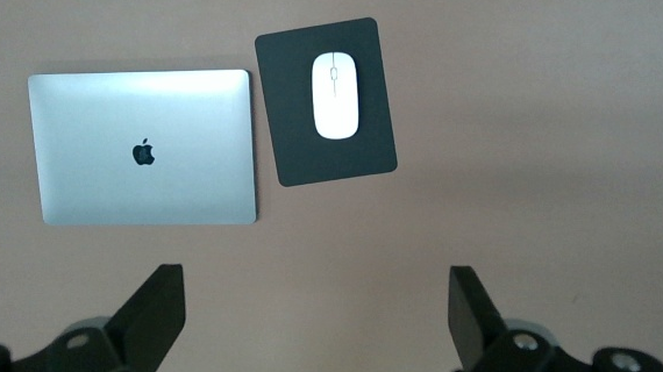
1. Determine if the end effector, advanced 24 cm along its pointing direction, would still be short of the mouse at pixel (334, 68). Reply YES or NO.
YES
